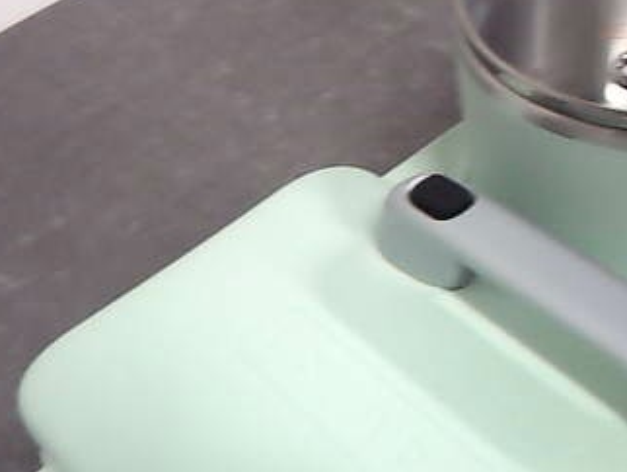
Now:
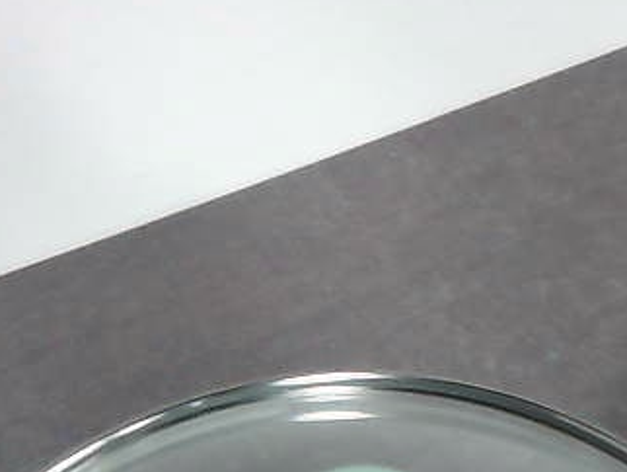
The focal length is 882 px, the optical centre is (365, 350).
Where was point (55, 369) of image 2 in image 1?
out of view
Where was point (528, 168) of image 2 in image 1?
out of view
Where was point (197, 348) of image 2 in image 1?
out of view
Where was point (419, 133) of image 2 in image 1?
out of view
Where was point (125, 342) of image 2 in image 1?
out of view
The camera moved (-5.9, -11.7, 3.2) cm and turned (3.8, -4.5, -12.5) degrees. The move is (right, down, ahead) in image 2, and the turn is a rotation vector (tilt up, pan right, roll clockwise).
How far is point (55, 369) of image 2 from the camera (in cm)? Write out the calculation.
Same point in image 1: out of view, so can't triangulate
Estimated depth ≈ 52.2 cm
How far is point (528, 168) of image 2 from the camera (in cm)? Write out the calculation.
Same point in image 1: out of view, so can't triangulate
Estimated depth ≈ 63.0 cm
